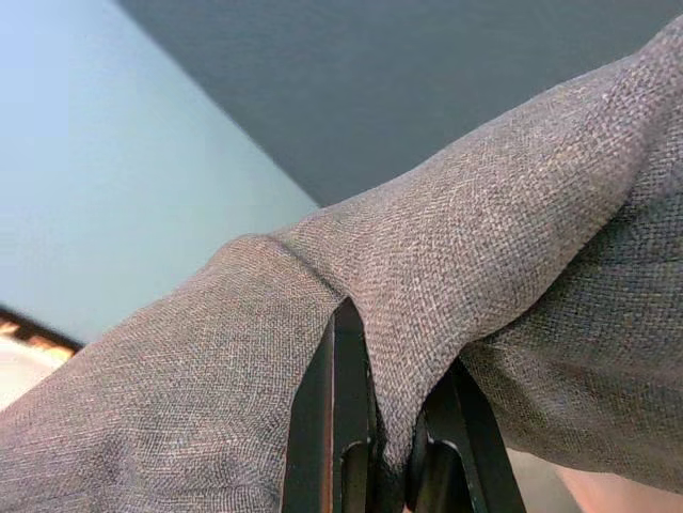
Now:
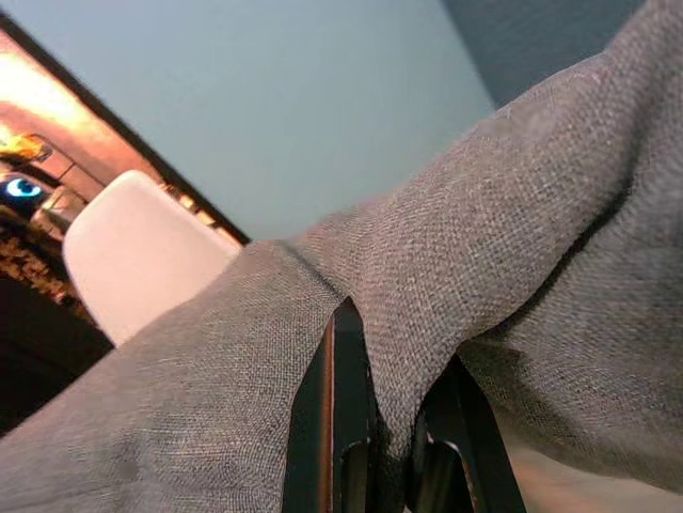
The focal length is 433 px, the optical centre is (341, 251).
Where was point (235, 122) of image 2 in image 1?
[28, 219]
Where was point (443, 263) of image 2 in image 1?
moved
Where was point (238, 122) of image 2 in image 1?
[32, 219]
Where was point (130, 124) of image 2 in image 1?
out of view
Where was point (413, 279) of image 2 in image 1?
moved
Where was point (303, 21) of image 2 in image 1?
[85, 113]
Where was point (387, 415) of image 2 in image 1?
moved
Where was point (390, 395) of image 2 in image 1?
moved
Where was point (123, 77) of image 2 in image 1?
out of view
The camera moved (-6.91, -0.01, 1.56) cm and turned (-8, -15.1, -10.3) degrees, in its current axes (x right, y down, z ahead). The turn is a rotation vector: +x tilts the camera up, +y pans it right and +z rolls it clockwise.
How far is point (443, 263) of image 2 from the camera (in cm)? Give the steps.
In image 1: it moved, so can't triangulate
Estimated depth ≈ 7.1 cm
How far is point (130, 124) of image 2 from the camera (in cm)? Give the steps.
In image 1: out of view, so can't triangulate
Estimated depth ≈ 56.9 cm
